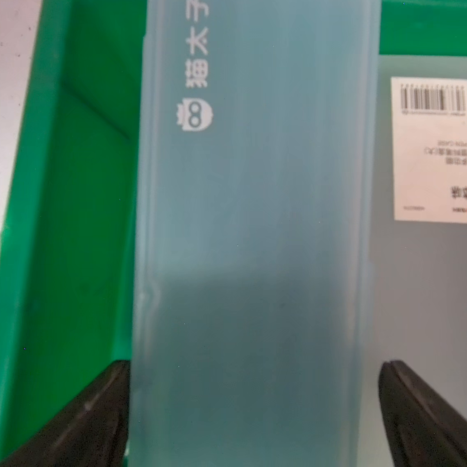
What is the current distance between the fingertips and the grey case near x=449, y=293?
0.082 metres.

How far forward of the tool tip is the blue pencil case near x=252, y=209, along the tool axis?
0.017 metres.

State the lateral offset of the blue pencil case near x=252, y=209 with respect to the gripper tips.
0.005 metres left.

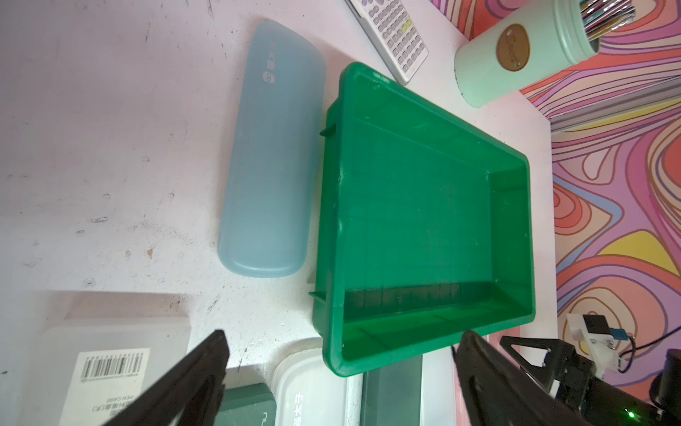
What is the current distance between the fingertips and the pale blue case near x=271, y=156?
0.159 metres.

